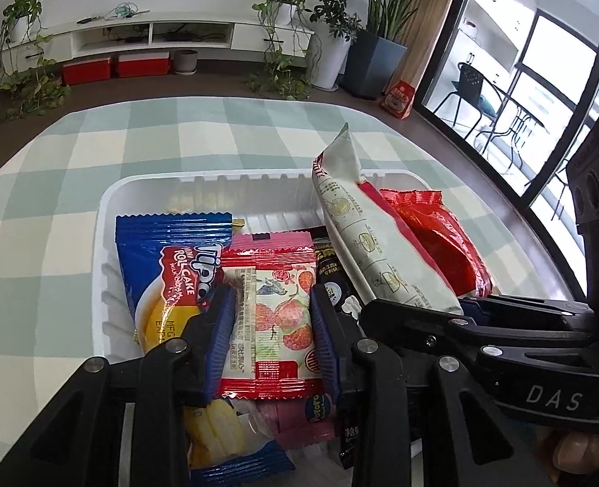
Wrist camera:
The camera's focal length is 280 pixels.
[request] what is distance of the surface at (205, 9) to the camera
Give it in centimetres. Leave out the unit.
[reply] 126.6
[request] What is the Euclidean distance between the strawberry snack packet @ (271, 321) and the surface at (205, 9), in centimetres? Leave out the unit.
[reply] 203.4
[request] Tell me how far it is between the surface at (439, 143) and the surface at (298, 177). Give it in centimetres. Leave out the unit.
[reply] 217.2
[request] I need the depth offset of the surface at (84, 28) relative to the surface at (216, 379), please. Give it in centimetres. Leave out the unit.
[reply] 73.9
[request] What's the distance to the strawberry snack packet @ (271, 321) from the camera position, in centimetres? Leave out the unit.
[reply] 11.3
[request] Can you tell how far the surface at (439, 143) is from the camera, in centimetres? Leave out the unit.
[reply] 190.9
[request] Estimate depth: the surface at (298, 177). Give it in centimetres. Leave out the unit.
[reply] 20.4
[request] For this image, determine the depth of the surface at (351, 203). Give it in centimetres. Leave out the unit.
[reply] 15.8
